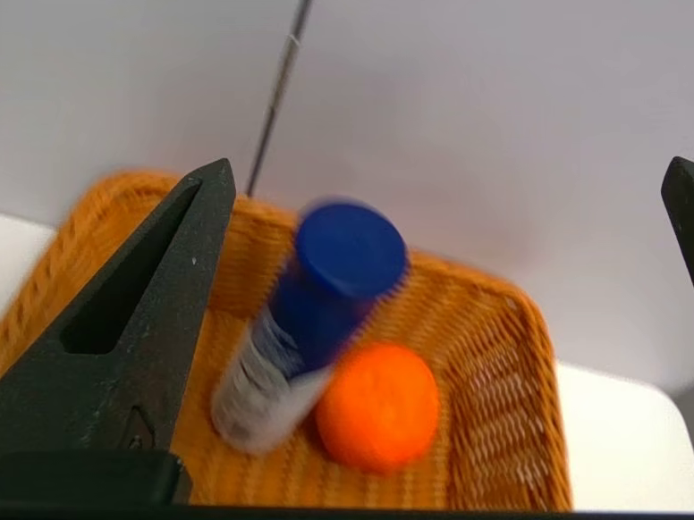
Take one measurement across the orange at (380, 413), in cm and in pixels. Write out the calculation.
Actual size ≈ 7.1 cm
Edges: (354, 467), (412, 350)
Size in pixels = √((412 - 354)² + (467 - 350)²) = 131 px
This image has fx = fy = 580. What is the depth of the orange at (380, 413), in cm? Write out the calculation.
Distance from the camera = focal length × actual size / size in pixels = 580 × 7.1 / 131 = 31.4 cm
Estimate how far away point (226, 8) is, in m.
0.277
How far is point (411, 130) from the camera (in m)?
0.324
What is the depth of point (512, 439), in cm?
35.8
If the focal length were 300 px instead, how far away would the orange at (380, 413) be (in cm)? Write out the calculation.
Distance from the camera = focal length × actual size / size in pixels = 300 × 7.1 / 131 = 16.3 cm
